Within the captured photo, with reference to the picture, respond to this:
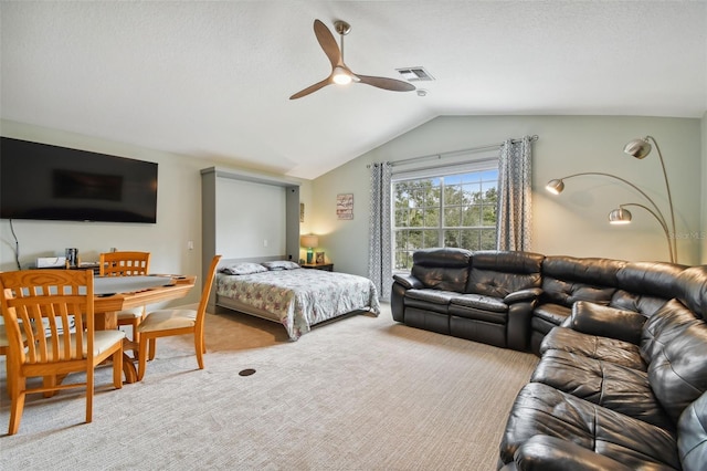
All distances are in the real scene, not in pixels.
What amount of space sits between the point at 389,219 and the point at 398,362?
2978mm

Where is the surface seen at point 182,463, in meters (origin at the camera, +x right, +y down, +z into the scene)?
(-0.92, 1.22, 1.63)

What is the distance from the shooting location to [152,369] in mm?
2715

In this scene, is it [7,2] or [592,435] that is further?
[7,2]

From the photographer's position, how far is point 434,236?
5.31 meters

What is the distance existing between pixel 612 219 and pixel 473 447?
9.15 ft

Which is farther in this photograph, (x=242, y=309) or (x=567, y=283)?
(x=242, y=309)

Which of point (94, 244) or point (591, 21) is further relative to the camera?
point (94, 244)

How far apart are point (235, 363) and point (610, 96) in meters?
4.62

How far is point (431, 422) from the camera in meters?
2.01

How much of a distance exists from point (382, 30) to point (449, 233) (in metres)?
3.32

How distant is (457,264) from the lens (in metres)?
4.29

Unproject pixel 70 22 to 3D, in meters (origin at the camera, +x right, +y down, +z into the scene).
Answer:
(-2.23, -1.67, 2.39)

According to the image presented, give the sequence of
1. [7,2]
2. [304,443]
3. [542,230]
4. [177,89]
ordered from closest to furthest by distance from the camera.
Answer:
1. [304,443]
2. [7,2]
3. [177,89]
4. [542,230]

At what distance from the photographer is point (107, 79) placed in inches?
117

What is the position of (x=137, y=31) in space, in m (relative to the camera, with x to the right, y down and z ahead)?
(-1.80, -1.70, 2.53)

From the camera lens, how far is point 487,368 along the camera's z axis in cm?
281

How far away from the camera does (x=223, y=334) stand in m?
3.68

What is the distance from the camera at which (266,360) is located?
9.68ft

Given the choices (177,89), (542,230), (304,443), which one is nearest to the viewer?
(304,443)

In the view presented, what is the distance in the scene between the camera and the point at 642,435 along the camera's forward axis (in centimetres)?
128

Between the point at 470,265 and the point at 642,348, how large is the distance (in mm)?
2151

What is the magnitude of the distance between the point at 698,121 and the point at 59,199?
710cm
